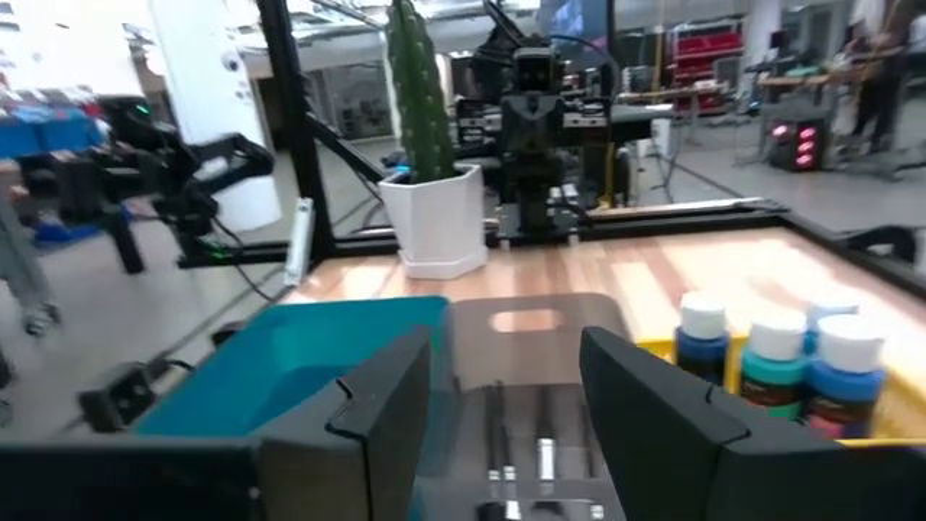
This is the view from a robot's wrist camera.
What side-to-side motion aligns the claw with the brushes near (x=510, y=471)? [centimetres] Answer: Right 2.0 cm
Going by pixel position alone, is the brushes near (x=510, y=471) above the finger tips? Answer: No
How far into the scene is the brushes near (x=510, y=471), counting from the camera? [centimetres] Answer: 31.2 cm
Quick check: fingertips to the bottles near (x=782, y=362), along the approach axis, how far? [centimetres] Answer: 13.7 cm
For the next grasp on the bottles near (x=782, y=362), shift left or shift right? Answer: Right
